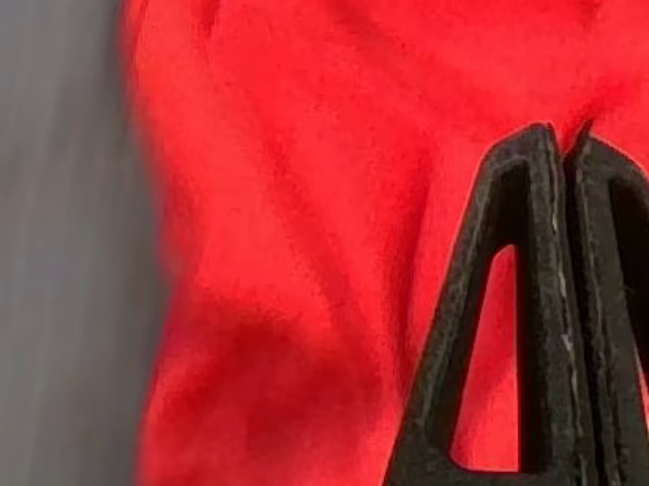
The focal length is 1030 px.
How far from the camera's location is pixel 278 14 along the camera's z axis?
227mm

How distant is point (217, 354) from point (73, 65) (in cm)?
6.9

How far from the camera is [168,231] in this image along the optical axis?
0.225 meters

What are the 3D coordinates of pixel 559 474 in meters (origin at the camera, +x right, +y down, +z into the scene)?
(0.020, 0.019, 0.084)

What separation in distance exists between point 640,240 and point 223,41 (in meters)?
0.138

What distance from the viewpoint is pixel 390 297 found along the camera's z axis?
0.231 metres

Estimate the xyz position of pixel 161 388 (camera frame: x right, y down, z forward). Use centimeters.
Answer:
(-3.3, 3.0, 22.1)

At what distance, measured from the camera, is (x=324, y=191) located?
229 mm

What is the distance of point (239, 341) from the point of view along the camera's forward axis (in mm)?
224

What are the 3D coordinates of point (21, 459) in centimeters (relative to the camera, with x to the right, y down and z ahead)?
(-6.1, 4.4, 21.9)

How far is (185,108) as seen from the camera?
224 mm

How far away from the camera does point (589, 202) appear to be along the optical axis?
107 mm

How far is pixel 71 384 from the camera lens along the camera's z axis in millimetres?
222

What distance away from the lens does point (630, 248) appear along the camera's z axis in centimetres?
10.9

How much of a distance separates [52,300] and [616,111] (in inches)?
5.24

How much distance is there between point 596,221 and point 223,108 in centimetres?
13.4
